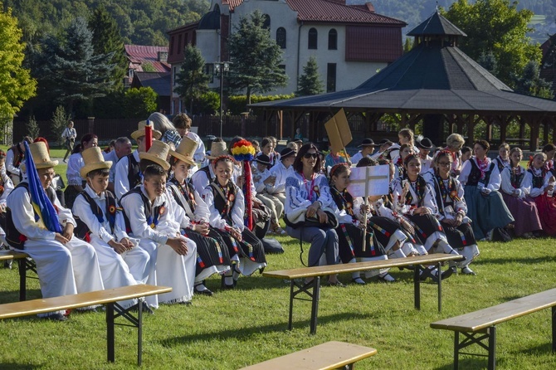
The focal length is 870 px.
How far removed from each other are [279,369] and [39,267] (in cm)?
353

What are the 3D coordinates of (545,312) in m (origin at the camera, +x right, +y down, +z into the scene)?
(2.74, 1.30, 8.89)

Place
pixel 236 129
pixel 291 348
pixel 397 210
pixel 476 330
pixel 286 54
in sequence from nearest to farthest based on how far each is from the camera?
pixel 476 330
pixel 291 348
pixel 397 210
pixel 236 129
pixel 286 54

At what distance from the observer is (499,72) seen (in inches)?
2677

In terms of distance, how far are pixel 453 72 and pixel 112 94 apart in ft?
80.2

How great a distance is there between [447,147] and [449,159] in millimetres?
2907

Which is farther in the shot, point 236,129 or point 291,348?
point 236,129

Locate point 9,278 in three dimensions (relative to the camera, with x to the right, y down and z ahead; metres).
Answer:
(-3.07, 1.07, 9.93)

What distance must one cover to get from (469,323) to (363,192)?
3593mm

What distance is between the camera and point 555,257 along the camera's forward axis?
12.7 meters

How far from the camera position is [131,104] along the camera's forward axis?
5725 centimetres

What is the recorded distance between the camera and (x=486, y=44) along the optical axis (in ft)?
229

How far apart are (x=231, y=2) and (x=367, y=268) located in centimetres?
6251

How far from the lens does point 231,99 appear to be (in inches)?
2366

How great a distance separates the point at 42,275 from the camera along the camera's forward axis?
7.88 metres

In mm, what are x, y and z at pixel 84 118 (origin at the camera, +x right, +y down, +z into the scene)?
(-12374, -4266, 55500)

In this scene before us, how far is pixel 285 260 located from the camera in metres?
11.7

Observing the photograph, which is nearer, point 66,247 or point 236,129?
point 66,247

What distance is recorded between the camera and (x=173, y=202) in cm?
917

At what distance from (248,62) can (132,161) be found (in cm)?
5036

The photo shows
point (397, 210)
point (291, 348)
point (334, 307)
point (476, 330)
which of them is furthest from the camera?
point (397, 210)

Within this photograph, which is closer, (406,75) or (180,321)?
(180,321)

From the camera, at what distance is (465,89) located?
40.2 m
